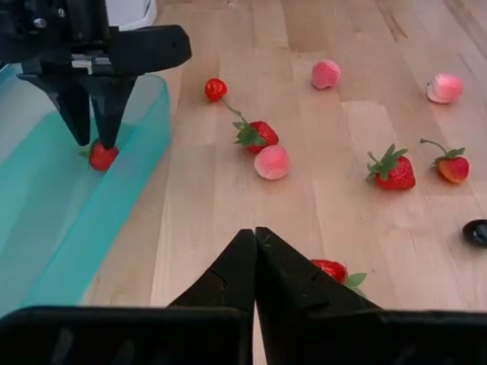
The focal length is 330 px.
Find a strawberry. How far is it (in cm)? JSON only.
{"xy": [391, 170], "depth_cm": 28.6}
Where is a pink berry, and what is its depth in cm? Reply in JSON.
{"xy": [272, 158], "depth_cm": 30.3}
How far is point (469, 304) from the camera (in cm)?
24.2
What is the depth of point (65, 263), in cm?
22.8
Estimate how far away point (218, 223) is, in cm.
29.6
